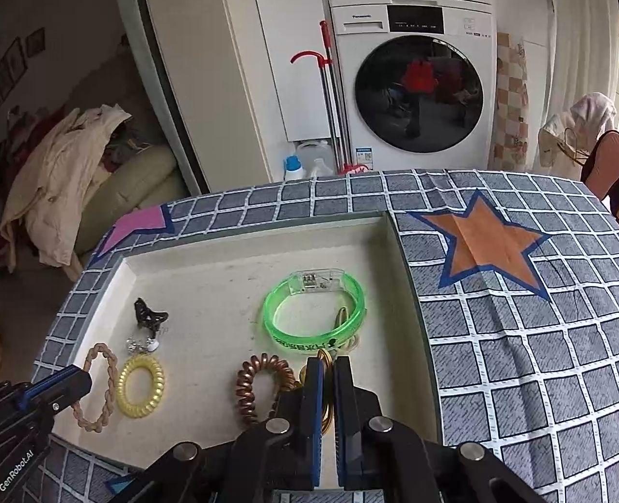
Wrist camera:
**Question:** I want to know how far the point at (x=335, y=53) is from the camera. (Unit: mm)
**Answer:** 855 mm.

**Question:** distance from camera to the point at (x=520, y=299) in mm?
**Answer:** 199 mm.

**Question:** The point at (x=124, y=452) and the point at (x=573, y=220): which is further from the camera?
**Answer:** The point at (x=573, y=220).

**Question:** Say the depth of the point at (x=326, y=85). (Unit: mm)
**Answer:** 863 mm.

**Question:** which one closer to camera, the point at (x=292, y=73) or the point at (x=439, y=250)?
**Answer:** The point at (x=439, y=250).

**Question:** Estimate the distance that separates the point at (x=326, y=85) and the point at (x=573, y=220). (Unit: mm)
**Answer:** 826 mm.

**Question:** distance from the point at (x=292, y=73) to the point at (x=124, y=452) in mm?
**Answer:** 1245 mm.

